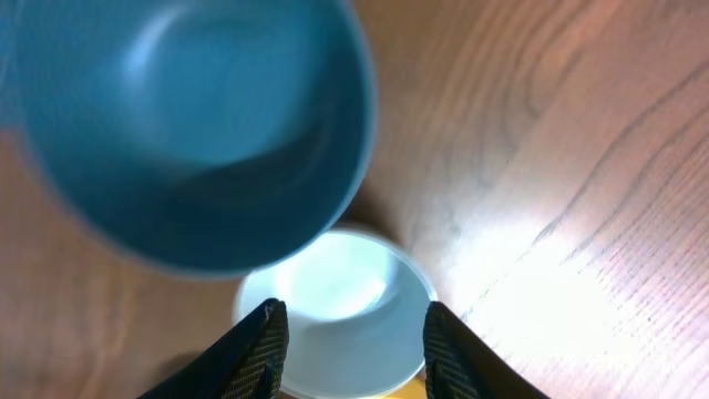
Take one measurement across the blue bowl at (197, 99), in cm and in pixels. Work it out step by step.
Real size ≈ 16.6 cm
Opposite edges: (27, 139), (373, 139)
Size in pixels = 373 − 27 = 346 px
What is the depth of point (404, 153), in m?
0.23
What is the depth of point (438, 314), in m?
0.09
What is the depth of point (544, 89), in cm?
21.0
